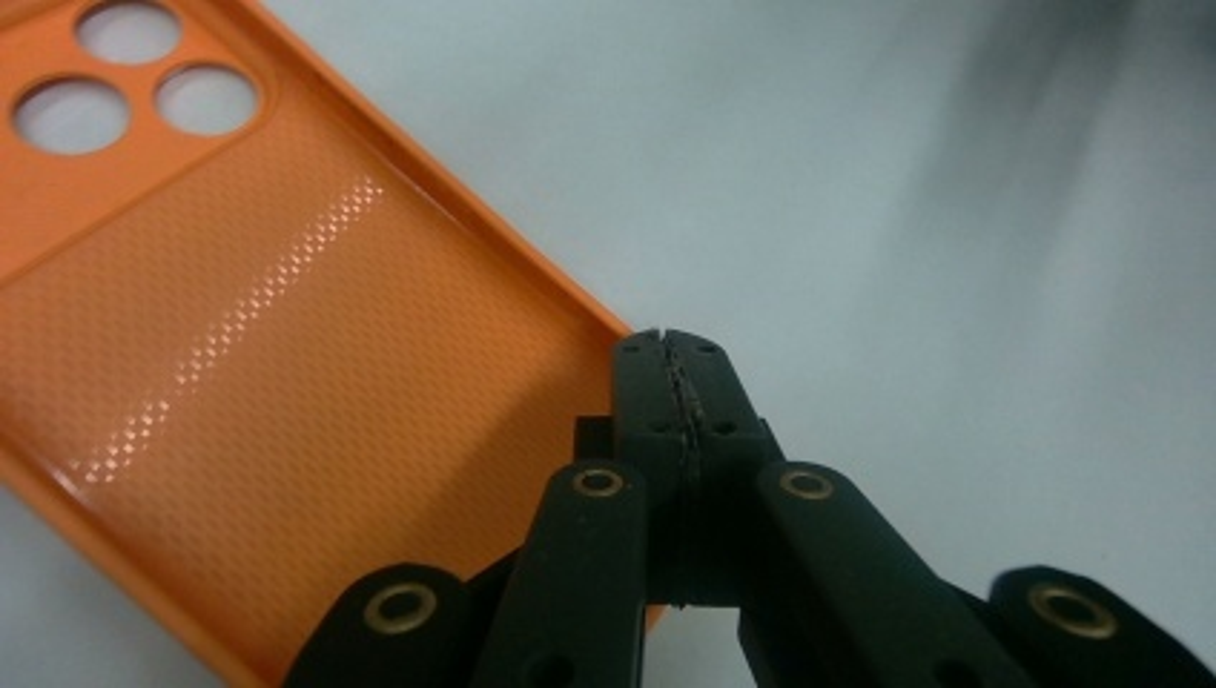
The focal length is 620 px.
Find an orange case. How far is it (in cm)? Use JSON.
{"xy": [305, 354], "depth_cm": 8.7}
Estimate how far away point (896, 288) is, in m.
0.140
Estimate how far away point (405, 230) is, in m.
0.097
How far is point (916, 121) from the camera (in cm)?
16.2
